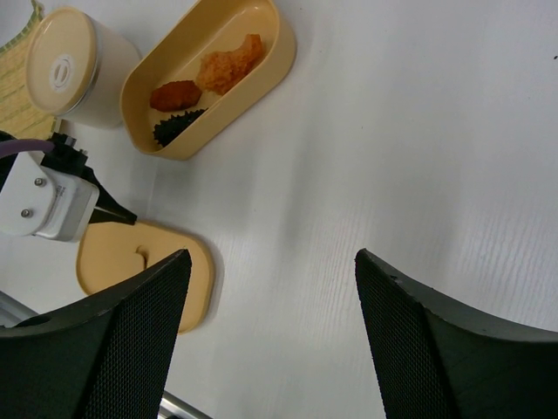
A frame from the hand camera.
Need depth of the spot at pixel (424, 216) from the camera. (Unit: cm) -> 26.1 cm.
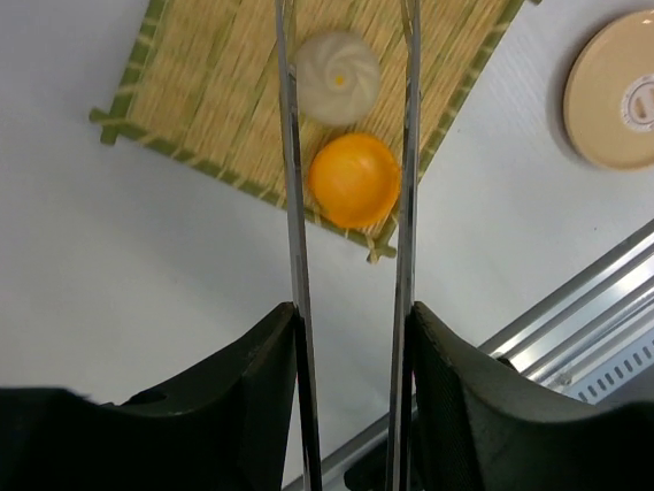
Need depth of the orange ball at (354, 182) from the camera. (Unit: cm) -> 30.8 cm.
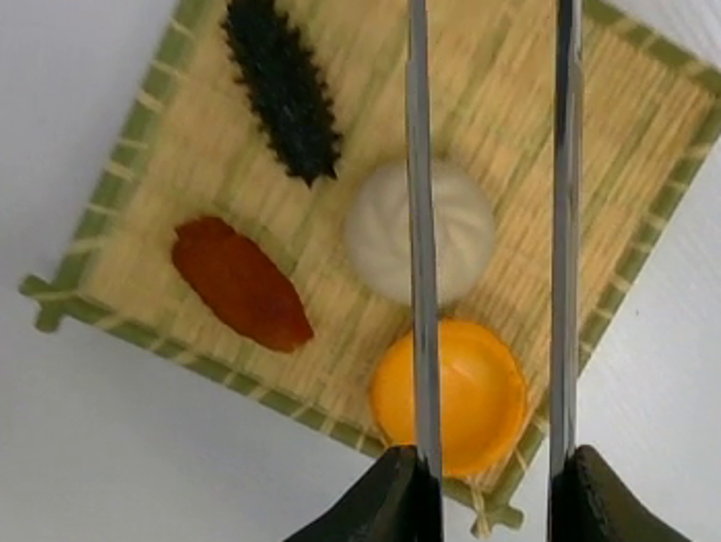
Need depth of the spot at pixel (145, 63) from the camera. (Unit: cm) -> 34.7 cm.
